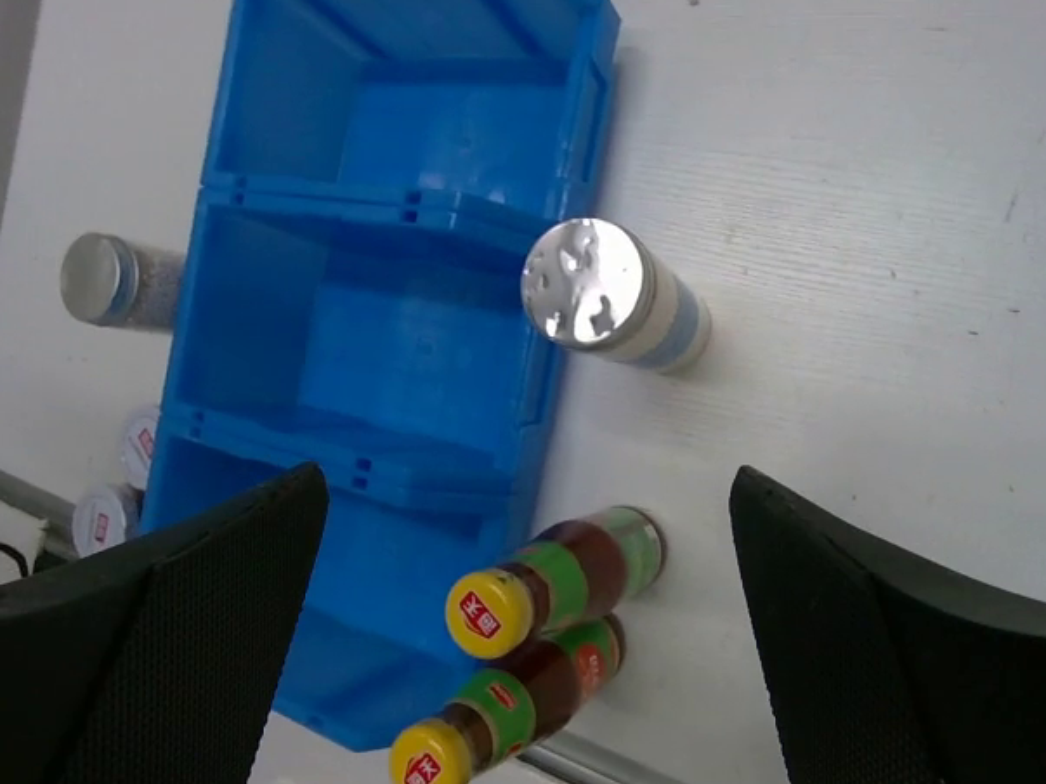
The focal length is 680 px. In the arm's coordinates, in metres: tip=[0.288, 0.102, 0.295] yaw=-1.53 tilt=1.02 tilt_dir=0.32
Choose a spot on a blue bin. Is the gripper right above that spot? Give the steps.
Blue bin: pixel (410, 124)
Going straight down, the gripper lands at: (733, 461)
Error right in the picture ≈ -0.236 m
Error up in the picture ≈ 0.251 m
Picture right, in the arm's axes = (cos(yaw), sin(yaw)) = (cos(-1.53), sin(-1.53)) = (0.041, -0.999)
Picture up, in the arm's axes = (-sin(yaw), cos(yaw)) = (0.999, 0.041)
Move = error right × picture right + error up × picture up = -0.236 × (0.041, -0.999) + 0.251 × (0.999, 0.041) = (0.241, 0.246) m
Goal = tip + move = (0.288, 0.102) + (0.241, 0.246) = (0.529, 0.348) m
Distance to move = √(0.241² + 0.246²) = 0.344 m
Lined up (within 0.02 m)? 0.344 ≥ 0.02, so no
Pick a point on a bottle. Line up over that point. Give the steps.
Bottle: pixel (587, 564)
Going straight down, the gripper lands at: (733, 461)
Error right in the picture ≈ -0.049 m
Error up in the picture ≈ -0.047 m
Picture right, in the arm's axes = (cos(yaw), sin(yaw)) = (cos(-1.53), sin(-1.53)) = (0.041, -0.999)
Picture up, in the arm's axes = (-sin(yaw), cos(yaw)) = (0.999, 0.041)
Move = error right × picture right + error up × picture up = -0.049 × (0.041, -0.999) + (-0.047) × (0.999, 0.041) = (-0.049, 0.047) m
Goal = tip + move = (0.288, 0.102) + (-0.049, 0.047) = (0.239, 0.149) m
Distance to move = √((-0.049)² + 0.047²) = 0.068 m
Lined up before the move (within 0.02 m)? 0.068 ≥ 0.02, so no
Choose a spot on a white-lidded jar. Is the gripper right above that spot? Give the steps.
White-lidded jar: pixel (602, 297)
Going straight down, the gripper lands at: (733, 461)
Error right in the picture ≈ -0.031 m
Error up in the picture ≈ 0.071 m
Picture right, in the arm's axes = (cos(yaw), sin(yaw)) = (cos(-1.53), sin(-1.53)) = (0.041, -0.999)
Picture up, in the arm's axes = (-sin(yaw), cos(yaw)) = (0.999, 0.041)
Move = error right × picture right + error up × picture up = -0.031 × (0.041, -0.999) + 0.071 × (0.999, 0.041) = (0.070, 0.034) m
Goal = tip + move = (0.288, 0.102) + (0.070, 0.034) = (0.358, 0.136) m
Distance to move = √(0.070² + 0.034²) = 0.078 m
Lined up (within 0.02 m)? 0.078 ≥ 0.02, so no
